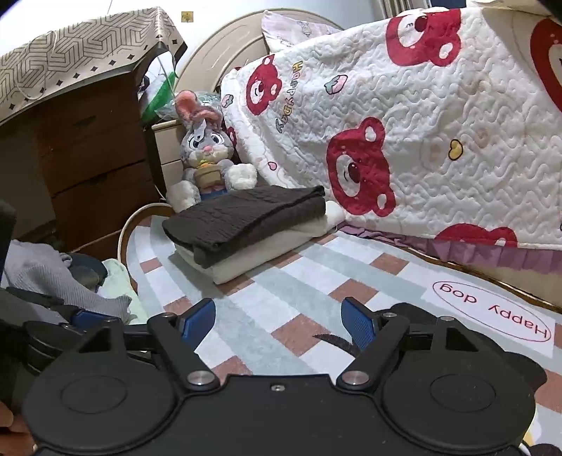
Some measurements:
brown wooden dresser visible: YES
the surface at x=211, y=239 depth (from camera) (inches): 18.4
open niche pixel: not in the image
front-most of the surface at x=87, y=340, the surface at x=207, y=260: surface at x=87, y=340
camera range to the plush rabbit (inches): 33.3
